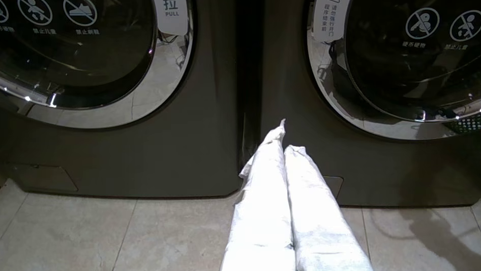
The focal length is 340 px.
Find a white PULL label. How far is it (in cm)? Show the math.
Location: (330, 21)
Edge pixels: (313, 8), (345, 15)
Span in the image = √((345 − 313)² + (15 − 8)²) = 33 px
Real span ≈ 5.5 cm
Distance = focal length × real span ÷ span in the image = 340 × 5.5 ÷ 33 = 56.7 cm
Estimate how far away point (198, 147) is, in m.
0.840
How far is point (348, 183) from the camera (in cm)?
90.8
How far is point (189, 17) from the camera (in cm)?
58.5
